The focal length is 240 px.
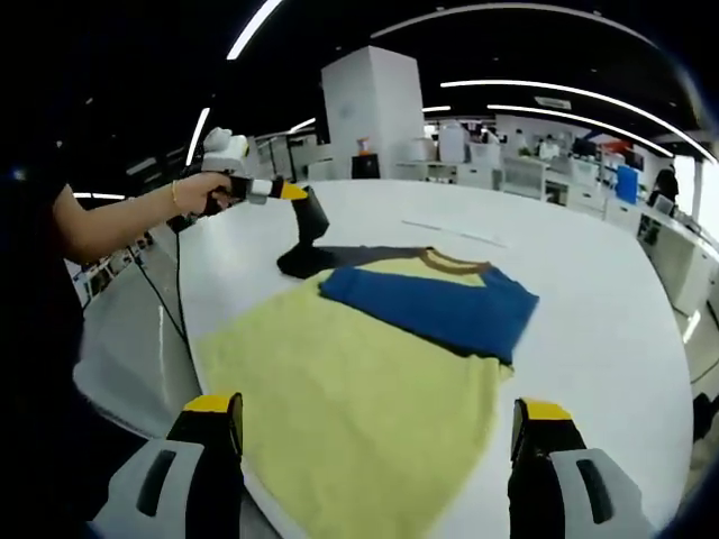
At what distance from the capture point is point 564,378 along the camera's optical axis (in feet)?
0.602

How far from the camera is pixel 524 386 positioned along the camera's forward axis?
0.633 feet

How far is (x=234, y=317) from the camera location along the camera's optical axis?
1.160 ft

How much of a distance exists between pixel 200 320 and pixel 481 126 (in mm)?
5679

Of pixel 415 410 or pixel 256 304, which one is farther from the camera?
pixel 256 304

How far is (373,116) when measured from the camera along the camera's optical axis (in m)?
2.398

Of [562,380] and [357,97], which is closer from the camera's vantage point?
[562,380]

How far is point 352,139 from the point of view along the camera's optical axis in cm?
278.5

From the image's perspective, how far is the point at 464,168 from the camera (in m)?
2.101

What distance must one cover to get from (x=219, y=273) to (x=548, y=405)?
2.134 ft

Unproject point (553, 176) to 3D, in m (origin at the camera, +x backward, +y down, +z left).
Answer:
(-1.587, -1.070, -1.708)

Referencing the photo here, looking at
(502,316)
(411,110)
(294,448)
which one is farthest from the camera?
(411,110)

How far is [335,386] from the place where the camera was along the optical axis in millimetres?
230

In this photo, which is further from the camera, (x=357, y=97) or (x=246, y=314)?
(x=357, y=97)

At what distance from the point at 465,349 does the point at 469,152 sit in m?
2.616

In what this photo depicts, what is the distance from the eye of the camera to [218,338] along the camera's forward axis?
0.307 metres

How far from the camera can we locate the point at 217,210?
300 millimetres

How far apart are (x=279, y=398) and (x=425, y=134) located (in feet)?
12.422

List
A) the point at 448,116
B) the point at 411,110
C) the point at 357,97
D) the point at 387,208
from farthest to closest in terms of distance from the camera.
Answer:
the point at 448,116
the point at 411,110
the point at 357,97
the point at 387,208

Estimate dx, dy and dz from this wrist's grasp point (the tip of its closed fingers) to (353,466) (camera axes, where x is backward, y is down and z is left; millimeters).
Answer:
(-29, 91, 28)

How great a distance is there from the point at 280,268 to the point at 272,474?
400 mm

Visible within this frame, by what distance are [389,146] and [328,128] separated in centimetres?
107.5

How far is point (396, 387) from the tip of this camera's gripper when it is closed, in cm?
10.3

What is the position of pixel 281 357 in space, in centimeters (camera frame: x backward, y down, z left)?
(-27.0, 8.4, 11.3)

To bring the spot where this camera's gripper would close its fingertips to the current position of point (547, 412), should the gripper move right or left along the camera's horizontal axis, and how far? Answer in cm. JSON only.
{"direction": "right", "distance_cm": 6.4}

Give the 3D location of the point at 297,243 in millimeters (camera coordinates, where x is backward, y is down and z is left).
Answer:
(-601, -123, 201)

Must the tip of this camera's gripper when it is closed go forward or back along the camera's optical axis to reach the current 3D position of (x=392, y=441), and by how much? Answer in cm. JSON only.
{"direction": "forward", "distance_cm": 4.5}
